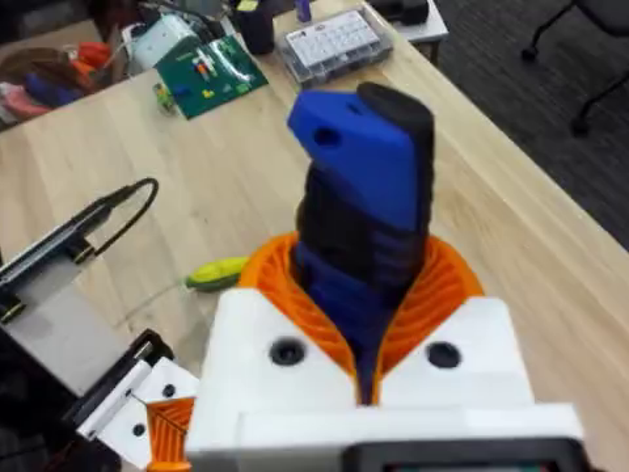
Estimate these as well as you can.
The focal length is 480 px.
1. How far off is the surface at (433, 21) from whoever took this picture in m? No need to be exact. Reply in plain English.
Estimated at 1.31 metres.
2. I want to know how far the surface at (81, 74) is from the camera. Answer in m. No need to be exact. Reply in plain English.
It's about 1.06 metres away.
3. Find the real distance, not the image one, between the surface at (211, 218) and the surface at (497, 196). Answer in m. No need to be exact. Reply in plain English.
Estimated: 0.44 metres.
